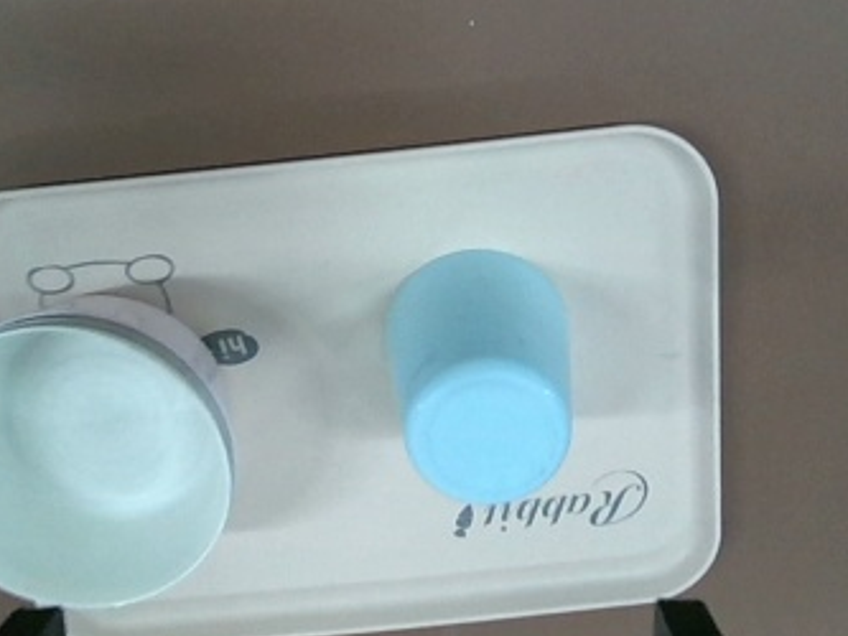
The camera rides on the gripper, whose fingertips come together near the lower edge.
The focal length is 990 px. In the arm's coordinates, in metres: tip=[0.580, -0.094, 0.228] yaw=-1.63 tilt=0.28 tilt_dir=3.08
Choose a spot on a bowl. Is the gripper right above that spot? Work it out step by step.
Bowl: at (67, 469)
Spot straight below the gripper: (399, 191)
Gap right in the picture ≈ -0.141 m
Gap up in the picture ≈ -0.111 m
Picture right, in the arm's axes = (cos(yaw), sin(yaw)) = (cos(-1.63), sin(-1.63)) = (-0.059, -0.998)
Picture up, in the arm's axes = (-sin(yaw), cos(yaw)) = (0.998, -0.059)
Move = gap right × picture right + gap up × picture up = -0.141 × (-0.059, -0.998) + (-0.111) × (0.998, -0.059) = (-0.102, 0.147) m
Target = tip + move = (0.580, -0.094) + (-0.102, 0.147) = (0.478, 0.053) m
Distance to move = √((-0.102)² + 0.147²) = 0.179 m
Lined up (within 0.02 m)? 0.179 ≥ 0.02, so no
